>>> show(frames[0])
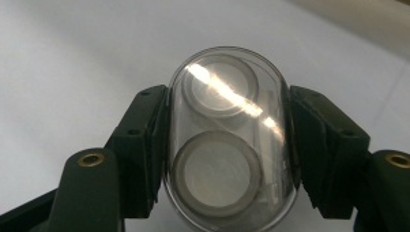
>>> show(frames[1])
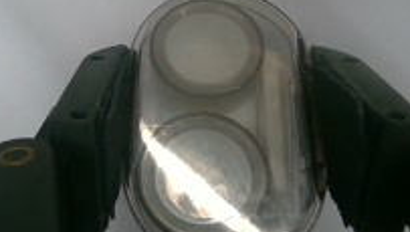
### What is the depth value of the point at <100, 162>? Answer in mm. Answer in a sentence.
The range from the camera to the point at <100, 162> is 75 millimetres.

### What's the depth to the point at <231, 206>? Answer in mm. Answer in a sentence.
Judging by eye, the point at <231, 206> is 75 millimetres from the camera.

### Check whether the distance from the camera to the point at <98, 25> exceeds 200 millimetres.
no

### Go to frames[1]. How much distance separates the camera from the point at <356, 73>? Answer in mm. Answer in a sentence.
The distance between the lens and the point at <356, 73> is 85 millimetres.

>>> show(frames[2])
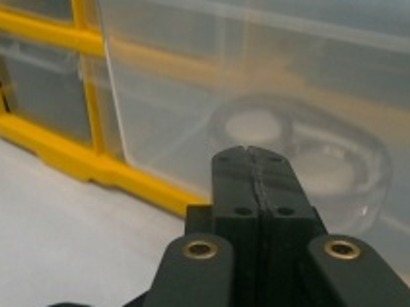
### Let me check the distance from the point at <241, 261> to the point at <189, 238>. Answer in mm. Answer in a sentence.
Measured point to point, the point at <241, 261> and the point at <189, 238> are 14 millimetres apart.

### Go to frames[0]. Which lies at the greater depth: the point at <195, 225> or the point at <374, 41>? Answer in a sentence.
Of the point at <195, 225> and the point at <374, 41>, the one with the larger depth is the point at <374, 41>.

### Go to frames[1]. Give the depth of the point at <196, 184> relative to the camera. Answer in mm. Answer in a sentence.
The camera sees the point at <196, 184> at a depth of 75 millimetres.

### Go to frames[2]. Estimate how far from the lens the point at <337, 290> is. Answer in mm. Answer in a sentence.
The estimated depth of the point at <337, 290> from the camera is 63 millimetres.

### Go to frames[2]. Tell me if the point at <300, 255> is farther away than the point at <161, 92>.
no

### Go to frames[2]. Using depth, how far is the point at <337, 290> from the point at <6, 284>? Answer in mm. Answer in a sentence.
Going straight from the point at <337, 290> to the point at <6, 284> covers 241 millimetres.

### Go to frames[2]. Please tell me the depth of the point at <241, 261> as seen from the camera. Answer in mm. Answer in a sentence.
Judging by eye, the point at <241, 261> is 84 millimetres from the camera.

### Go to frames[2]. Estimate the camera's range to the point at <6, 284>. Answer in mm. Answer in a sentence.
Along the camera's viewing axis, the point at <6, 284> is 251 millimetres out.

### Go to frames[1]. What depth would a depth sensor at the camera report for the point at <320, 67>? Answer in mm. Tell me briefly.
The point at <320, 67> is at a depth of 89 millimetres.

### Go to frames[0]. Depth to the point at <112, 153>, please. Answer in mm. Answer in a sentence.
The point at <112, 153> lies at roughly 70 millimetres from the camera.

